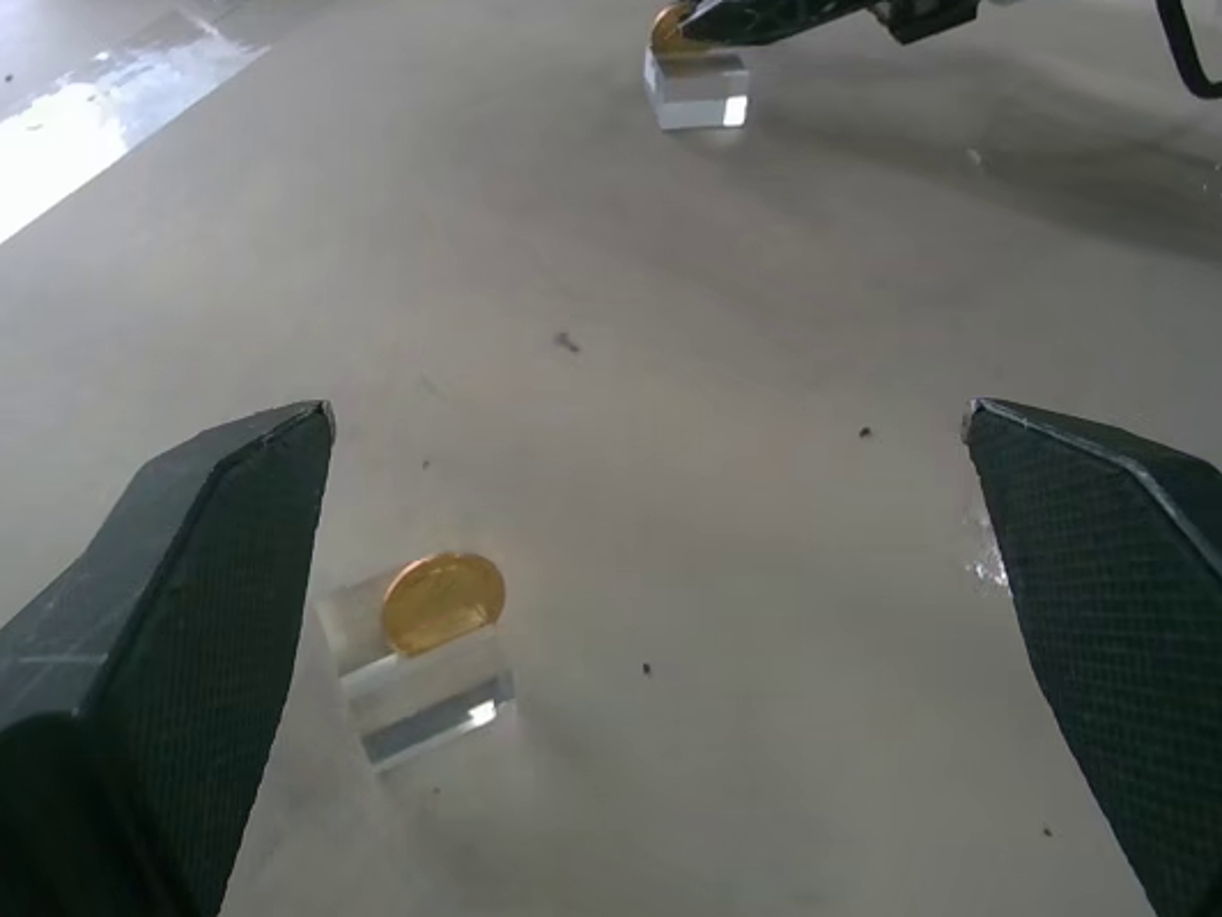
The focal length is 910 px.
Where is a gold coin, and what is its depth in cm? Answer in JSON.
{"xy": [446, 596], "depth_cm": 16.8}
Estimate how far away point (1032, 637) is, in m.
0.09
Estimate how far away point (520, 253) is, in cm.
27.3
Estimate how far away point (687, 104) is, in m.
0.31
